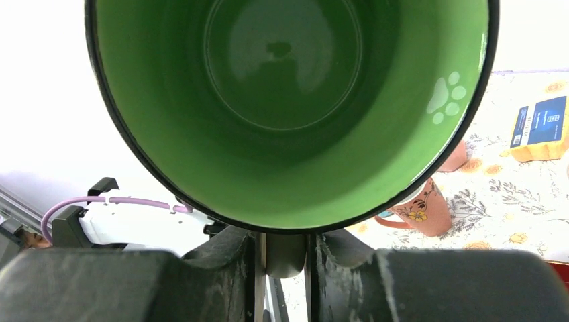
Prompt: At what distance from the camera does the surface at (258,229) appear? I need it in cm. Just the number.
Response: 8.6

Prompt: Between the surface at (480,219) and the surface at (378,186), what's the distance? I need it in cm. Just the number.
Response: 44.5

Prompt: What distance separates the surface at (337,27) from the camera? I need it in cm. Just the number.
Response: 12.3

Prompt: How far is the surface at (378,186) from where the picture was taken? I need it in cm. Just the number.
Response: 9.0

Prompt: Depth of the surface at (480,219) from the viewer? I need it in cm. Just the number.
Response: 43.8

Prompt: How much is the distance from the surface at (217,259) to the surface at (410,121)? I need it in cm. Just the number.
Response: 7.3

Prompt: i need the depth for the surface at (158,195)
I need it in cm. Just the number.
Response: 77.0

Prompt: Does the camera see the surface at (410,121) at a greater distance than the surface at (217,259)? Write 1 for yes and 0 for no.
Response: 1

